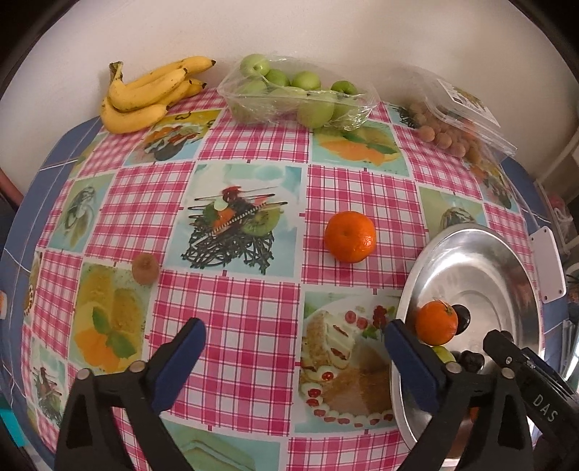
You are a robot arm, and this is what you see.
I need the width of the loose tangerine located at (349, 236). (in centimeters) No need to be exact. 4
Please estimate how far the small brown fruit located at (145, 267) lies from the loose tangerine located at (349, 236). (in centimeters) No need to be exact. 16
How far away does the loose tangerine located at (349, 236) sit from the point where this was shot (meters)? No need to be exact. 0.15
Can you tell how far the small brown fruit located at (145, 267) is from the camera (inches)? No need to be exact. 6
